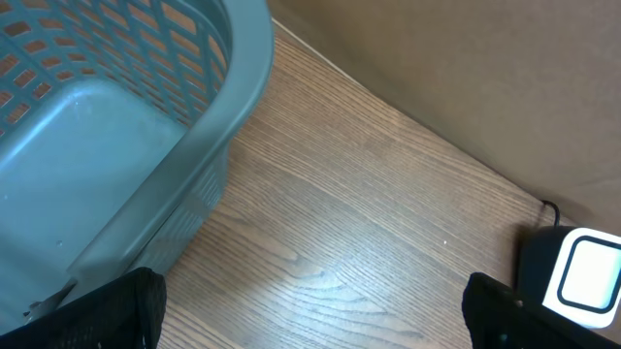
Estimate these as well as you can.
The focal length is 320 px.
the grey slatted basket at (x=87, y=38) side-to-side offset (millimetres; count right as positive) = -220
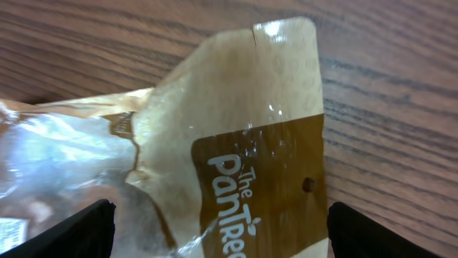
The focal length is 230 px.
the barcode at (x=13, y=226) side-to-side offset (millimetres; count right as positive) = -127
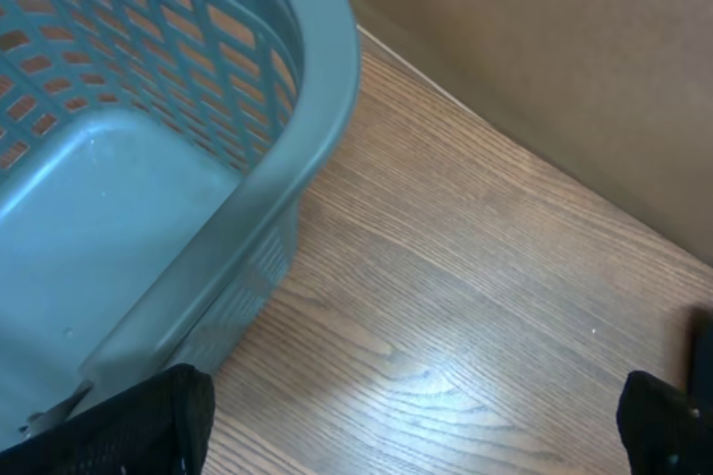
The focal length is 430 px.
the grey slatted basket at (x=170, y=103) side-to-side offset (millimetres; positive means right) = -190
